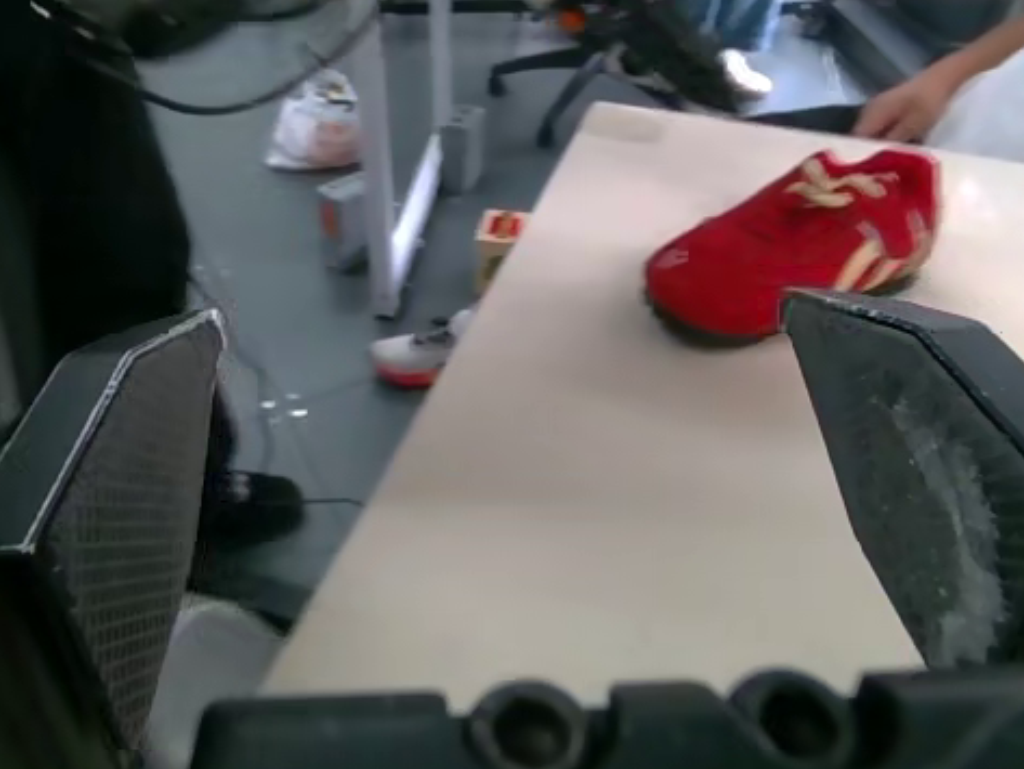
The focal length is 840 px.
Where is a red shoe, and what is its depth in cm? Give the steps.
Pixel: (847, 228)
Endpoints: (647, 297), (937, 193)
Size in the image = √((937 - 647)² + (297 - 193)²) = 308 px
Real size ≈ 15.3 cm
Depth = focal length × real size / size in the image = 840 × 15.3 / 308 = 41.7 cm
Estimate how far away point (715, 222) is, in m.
0.422
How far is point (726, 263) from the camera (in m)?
0.398
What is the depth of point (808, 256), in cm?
39.4
